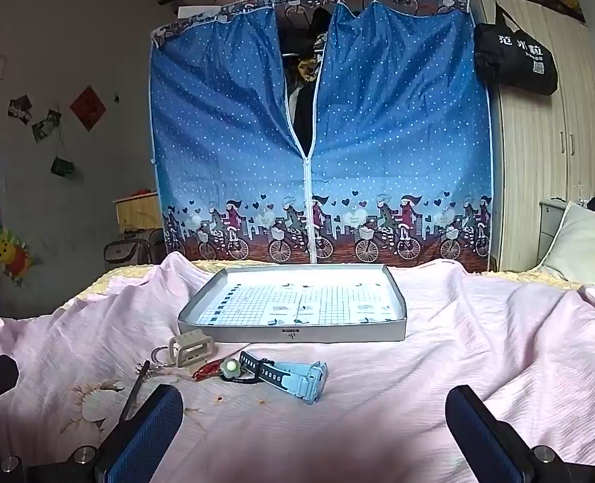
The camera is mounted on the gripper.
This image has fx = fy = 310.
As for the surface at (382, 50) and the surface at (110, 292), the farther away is the surface at (382, 50).
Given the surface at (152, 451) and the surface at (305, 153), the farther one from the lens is the surface at (305, 153).
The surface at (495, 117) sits 1085 mm from the camera.
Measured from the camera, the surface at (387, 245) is 1231 mm away.
